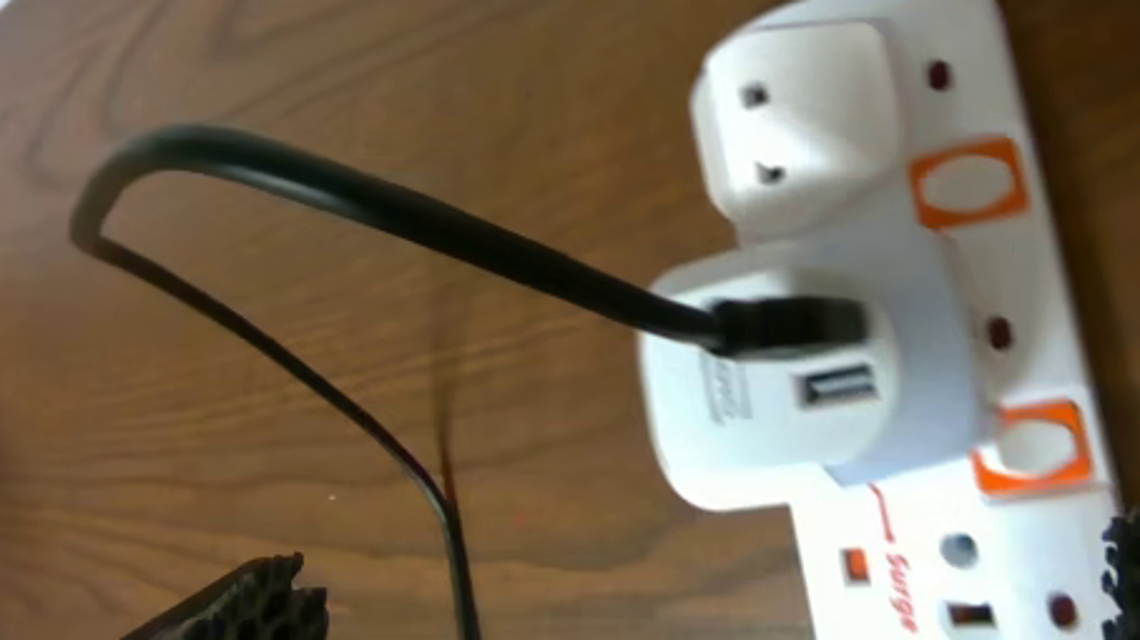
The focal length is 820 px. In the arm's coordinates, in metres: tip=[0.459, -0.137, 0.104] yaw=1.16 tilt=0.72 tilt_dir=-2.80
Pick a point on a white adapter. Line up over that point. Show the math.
White adapter: pixel (922, 437)
Where the gripper would land: (893, 499)
Gap right in the image ≈ 0.014 m
Gap up in the image ≈ 0.016 m
Image right, in the arm's axes = (cos(yaw), sin(yaw)) = (cos(1.16), sin(1.16)) = (0.399, 0.917)
Image up, in the arm's axes = (-sin(yaw), cos(yaw)) = (-0.917, 0.399)
Move = gap right × image right + gap up × image up = 0.014 × (0.399, 0.917) + 0.016 × (-0.917, 0.399) = (-0.009, 0.019) m
Goal = tip + move = (0.459, -0.137) + (-0.009, 0.019) = (0.450, -0.118) m
Length of the move = √((-0.009)² + 0.019²) = 0.021 m
Lined up before moving (within 0.02 m)? 0.021 ≥ 0.02, so no
